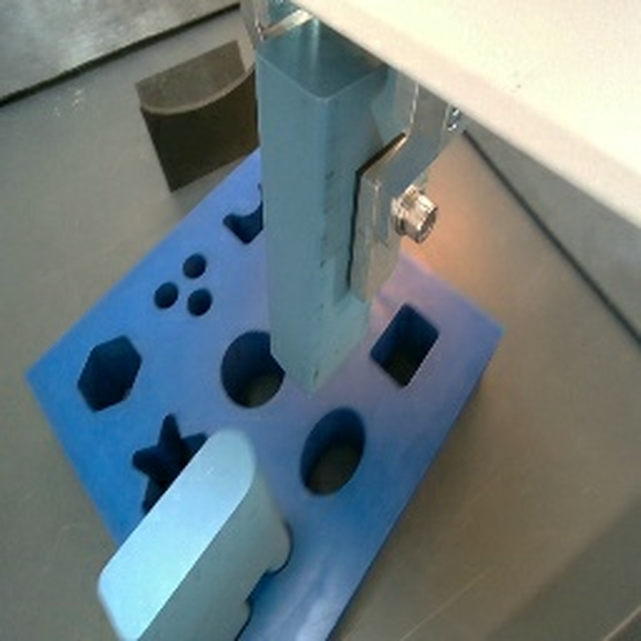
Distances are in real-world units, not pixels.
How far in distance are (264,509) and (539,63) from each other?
128mm

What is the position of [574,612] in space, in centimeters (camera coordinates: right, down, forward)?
(15.5, 12.8, 23.0)

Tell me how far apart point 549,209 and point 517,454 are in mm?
175

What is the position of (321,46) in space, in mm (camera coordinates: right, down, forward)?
(2, -57, 106)

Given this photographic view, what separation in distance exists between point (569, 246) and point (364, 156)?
0.297 meters

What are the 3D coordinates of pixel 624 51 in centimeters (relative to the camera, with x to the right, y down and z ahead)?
(4.9, -3.2, 6.1)

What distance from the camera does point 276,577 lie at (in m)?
0.204

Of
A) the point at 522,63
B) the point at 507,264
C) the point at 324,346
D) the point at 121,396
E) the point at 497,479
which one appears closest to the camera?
the point at 522,63

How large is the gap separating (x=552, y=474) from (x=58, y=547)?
0.337m

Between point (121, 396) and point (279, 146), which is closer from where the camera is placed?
point (279, 146)

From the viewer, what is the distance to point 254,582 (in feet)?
0.576

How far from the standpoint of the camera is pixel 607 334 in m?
0.302

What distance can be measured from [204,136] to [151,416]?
0.228m

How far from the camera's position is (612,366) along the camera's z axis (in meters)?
0.291

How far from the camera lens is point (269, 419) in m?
0.240

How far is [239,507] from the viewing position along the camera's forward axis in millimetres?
123

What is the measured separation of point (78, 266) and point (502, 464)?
38.4 centimetres

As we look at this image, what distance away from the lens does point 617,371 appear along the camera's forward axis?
0.948ft

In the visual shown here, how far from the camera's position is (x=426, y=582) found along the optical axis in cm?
24.2

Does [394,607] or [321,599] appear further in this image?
[394,607]

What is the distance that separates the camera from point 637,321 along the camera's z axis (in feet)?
0.972

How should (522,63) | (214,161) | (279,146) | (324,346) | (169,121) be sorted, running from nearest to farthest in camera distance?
(522,63) < (279,146) < (324,346) < (169,121) < (214,161)

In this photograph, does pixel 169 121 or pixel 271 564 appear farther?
pixel 169 121
